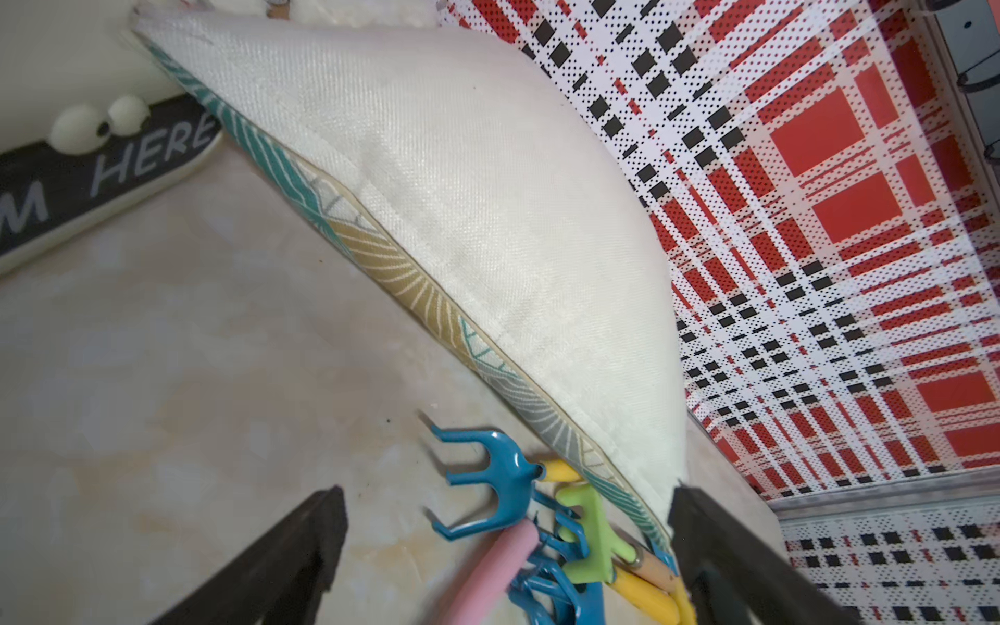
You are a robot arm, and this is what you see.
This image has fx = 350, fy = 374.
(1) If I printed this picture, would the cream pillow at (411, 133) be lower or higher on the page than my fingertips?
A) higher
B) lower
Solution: A) higher
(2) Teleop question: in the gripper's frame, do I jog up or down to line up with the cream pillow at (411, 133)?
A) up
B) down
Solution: A) up
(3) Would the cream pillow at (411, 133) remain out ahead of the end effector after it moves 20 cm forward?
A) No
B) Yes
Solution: A) No
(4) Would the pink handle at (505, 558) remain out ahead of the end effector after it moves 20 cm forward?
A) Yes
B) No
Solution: B) No
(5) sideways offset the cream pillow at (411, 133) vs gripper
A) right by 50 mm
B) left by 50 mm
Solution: B) left by 50 mm
